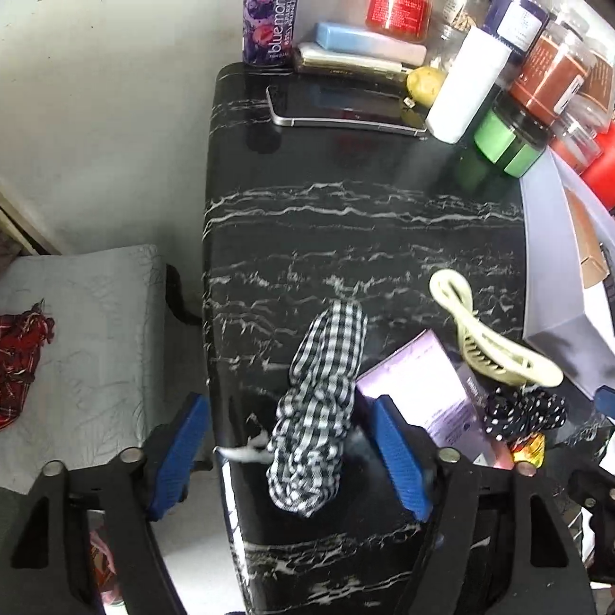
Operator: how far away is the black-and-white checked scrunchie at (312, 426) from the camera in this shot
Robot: Maybe 105 mm.
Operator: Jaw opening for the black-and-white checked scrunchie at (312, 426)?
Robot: I'd put it at 30 mm.
